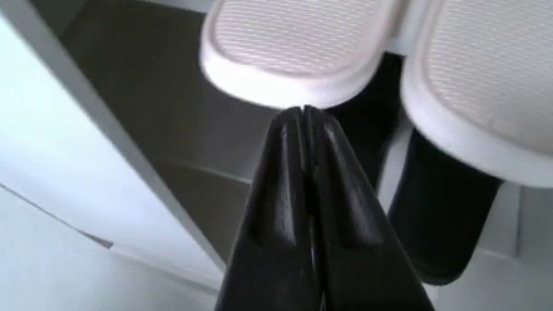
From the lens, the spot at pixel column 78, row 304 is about 755 millimetres away.
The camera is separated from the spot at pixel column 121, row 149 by 333 millimetres.
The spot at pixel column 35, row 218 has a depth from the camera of 821 millimetres.
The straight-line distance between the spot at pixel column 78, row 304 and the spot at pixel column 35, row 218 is 201 millimetres.
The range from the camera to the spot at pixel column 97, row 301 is 754 millimetres.
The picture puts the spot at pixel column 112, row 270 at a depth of 775 millimetres.
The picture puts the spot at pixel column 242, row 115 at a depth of 518 millimetres.
